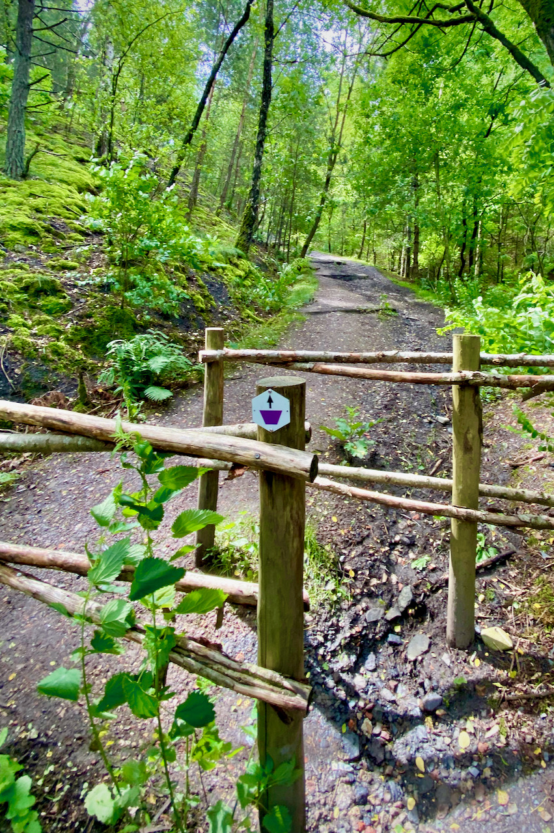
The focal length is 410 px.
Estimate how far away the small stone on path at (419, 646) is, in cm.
266.6
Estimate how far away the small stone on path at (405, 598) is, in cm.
289.6
